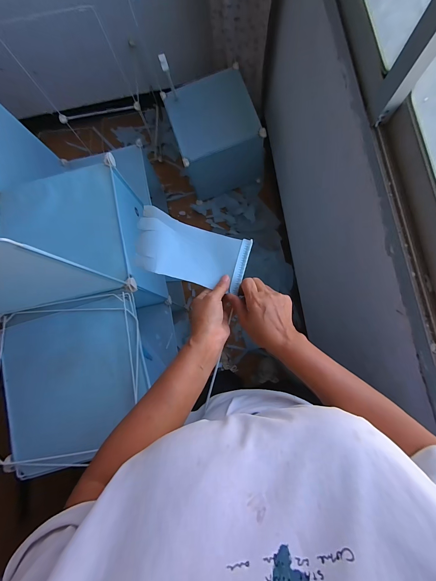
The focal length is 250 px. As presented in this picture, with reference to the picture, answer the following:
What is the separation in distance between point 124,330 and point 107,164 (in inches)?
17.91

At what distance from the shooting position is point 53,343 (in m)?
0.66

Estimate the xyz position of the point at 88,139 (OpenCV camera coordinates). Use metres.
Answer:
(-0.775, -0.907, 1.512)

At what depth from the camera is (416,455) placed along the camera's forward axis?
0.26 meters

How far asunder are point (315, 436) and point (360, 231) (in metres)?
0.54

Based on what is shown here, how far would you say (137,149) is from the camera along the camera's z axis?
108.5 centimetres

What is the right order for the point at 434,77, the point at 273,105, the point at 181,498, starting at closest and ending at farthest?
the point at 181,498
the point at 434,77
the point at 273,105

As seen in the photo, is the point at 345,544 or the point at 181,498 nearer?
the point at 345,544

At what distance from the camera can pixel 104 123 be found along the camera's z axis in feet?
5.11

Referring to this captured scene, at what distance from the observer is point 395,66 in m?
0.43

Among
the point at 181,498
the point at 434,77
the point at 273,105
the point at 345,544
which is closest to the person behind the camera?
the point at 345,544

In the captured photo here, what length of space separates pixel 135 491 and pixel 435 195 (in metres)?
0.59

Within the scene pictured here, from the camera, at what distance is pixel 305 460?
19.7cm

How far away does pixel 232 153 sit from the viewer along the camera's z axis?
1.19 meters

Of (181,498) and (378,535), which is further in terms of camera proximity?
(181,498)

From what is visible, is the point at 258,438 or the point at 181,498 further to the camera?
the point at 258,438

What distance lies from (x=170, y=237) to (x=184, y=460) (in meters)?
0.30

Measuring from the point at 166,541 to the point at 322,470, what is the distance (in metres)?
0.12

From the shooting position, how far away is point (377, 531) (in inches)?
6.07

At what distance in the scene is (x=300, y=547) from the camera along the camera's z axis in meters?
0.16

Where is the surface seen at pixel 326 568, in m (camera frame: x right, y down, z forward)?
(0.063, 0.161, 0.146)

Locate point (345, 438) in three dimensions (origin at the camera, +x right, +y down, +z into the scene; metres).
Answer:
(0.104, 0.121, 0.206)

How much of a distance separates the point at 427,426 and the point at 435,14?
2.118 ft
